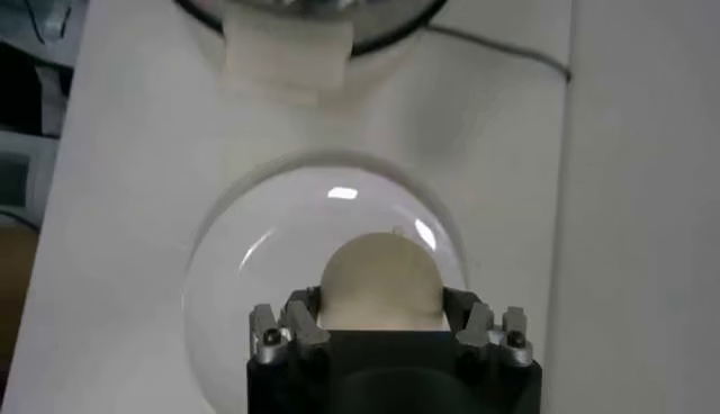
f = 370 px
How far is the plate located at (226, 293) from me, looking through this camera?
approx. 36.4 centimetres
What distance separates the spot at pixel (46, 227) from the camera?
approx. 35.3 centimetres
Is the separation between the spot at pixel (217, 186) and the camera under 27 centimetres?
no
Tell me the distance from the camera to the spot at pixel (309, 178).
approx. 37.9 centimetres
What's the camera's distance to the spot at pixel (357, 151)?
approx. 38.7 centimetres
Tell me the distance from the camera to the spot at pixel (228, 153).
approx. 37.7 centimetres
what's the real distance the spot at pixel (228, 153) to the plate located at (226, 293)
approx. 13.9 centimetres
